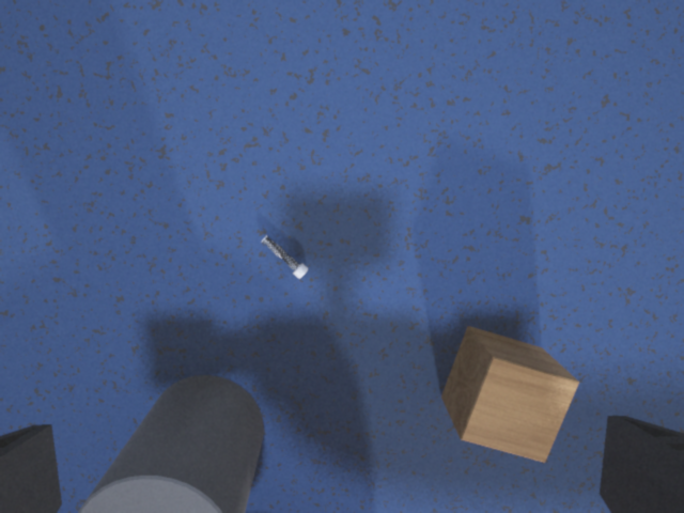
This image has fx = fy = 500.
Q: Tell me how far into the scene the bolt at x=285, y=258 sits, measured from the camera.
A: Roughly 22.4 cm
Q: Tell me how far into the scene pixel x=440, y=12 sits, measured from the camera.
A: Roughly 21.0 cm
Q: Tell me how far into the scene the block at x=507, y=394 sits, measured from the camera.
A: Roughly 20.3 cm
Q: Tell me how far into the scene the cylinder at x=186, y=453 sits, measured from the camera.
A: Roughly 17.8 cm
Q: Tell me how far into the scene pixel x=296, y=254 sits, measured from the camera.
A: Roughly 22.9 cm
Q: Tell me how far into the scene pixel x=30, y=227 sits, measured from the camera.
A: Roughly 22.4 cm
